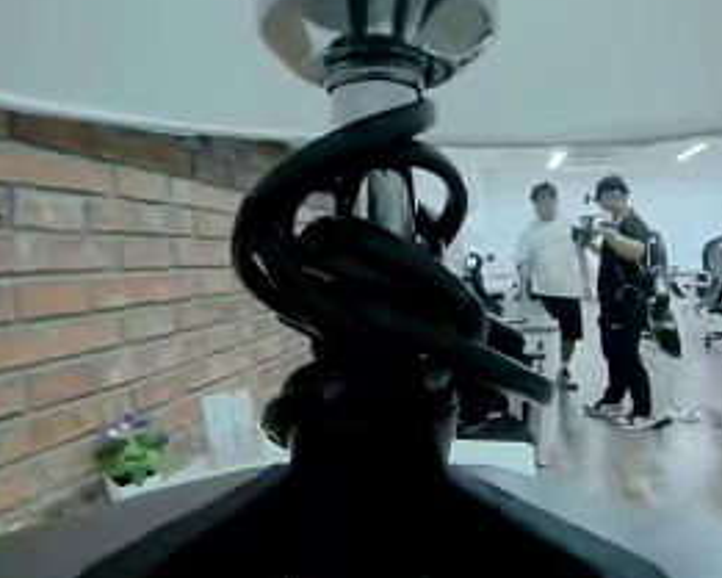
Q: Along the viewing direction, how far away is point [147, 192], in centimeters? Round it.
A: Approximately 65 centimeters.
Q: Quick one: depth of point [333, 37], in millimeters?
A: Maybe 76 millimeters.
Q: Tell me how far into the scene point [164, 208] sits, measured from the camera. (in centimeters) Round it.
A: 69 centimeters from the camera.
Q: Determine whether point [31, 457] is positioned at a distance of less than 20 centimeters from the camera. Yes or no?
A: no
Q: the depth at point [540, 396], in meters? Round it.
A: 0.09 meters.
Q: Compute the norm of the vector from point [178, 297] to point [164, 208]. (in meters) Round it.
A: Estimated: 0.16 meters.
